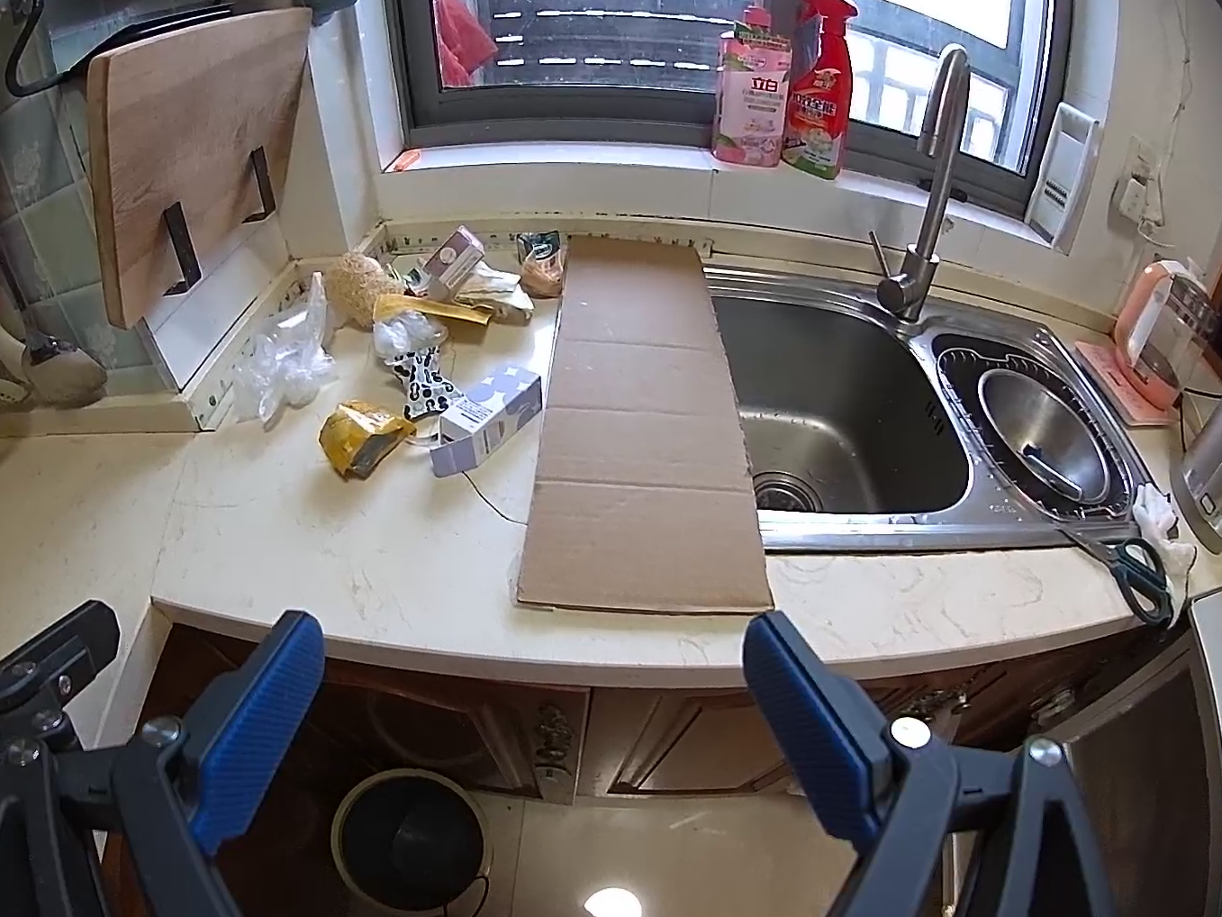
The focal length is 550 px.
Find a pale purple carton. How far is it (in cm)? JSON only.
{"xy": [487, 417], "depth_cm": 40.2}
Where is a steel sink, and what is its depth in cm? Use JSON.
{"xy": [846, 417], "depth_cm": 64.8}
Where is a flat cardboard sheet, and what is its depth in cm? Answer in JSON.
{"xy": [643, 434], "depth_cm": 41.8}
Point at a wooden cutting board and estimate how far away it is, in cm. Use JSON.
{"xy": [194, 156], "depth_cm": 33.3}
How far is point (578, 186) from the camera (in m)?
0.621
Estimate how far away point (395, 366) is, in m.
0.452
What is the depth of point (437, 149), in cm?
66.9
